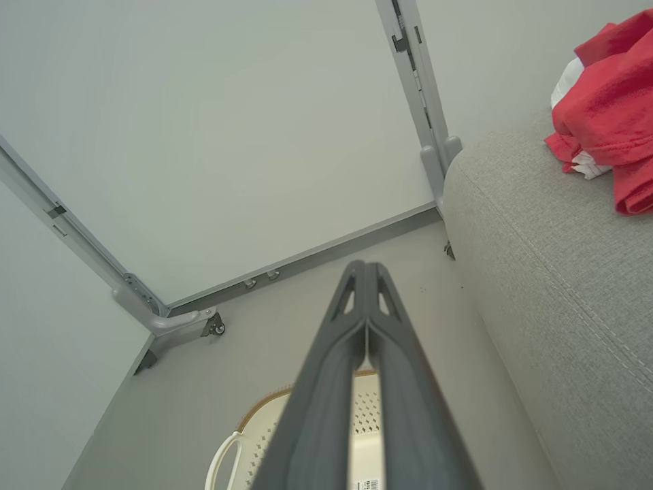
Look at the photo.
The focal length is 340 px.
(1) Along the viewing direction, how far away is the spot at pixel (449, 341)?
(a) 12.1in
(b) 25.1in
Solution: b
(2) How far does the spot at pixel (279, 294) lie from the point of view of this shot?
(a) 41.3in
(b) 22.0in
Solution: a
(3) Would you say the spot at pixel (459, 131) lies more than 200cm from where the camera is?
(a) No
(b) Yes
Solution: a
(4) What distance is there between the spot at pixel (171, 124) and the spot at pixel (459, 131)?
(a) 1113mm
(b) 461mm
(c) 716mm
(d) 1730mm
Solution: c
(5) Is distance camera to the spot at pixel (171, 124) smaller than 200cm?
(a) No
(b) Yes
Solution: b
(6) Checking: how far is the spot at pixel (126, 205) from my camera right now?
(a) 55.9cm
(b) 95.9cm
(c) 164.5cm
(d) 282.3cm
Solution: b
